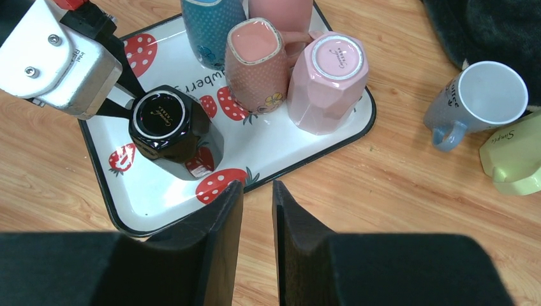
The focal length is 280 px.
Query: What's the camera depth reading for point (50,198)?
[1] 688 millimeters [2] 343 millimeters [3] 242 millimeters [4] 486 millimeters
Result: [2]
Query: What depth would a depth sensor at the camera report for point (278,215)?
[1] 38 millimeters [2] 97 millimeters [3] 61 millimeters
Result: [2]
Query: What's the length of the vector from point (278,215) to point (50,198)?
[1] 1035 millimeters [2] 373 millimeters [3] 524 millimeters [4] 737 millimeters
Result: [2]
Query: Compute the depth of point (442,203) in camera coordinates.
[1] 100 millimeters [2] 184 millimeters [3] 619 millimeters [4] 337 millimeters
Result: [4]
